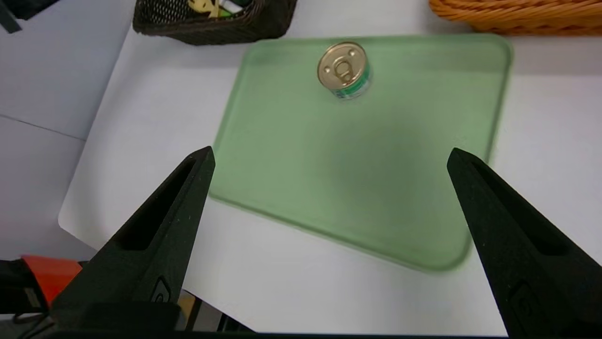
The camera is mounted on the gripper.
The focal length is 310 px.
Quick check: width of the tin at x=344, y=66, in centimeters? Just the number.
6.3
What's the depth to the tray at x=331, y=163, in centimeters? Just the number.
39.9
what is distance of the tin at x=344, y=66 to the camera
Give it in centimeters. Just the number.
37.8
